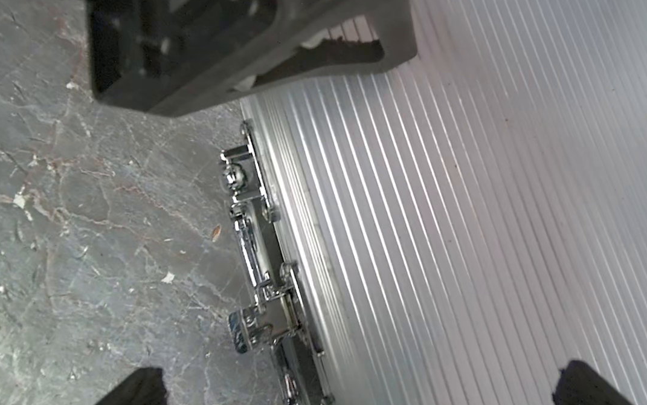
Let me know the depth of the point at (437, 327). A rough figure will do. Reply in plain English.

The distance from the camera to the point at (437, 327) is 14 cm.

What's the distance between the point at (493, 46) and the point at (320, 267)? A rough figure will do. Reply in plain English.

From the point at (493, 46) to the point at (320, 267) it is 11 cm.

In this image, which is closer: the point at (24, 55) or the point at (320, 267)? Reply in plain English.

Comparing the point at (24, 55) and the point at (320, 267), the smaller distance from the camera belongs to the point at (320, 267).

